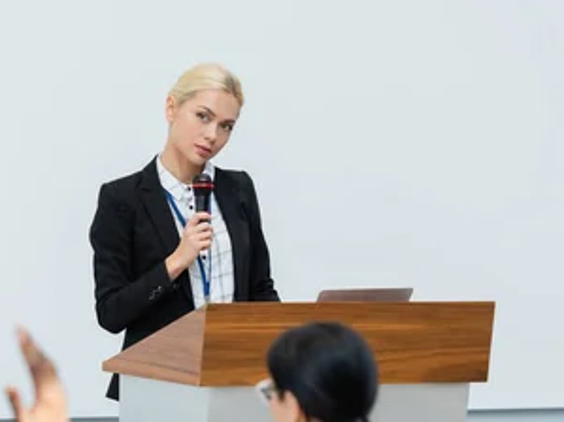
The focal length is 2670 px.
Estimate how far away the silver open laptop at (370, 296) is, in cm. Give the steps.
Edge pixels: (318, 295), (412, 295)
True size ≈ 21.3 cm
Apparent size = 412 - 318 = 94 px
Distance from the camera = focal length × true size / apparent size = 2670 × 21.3 / 94 = 605.0 cm
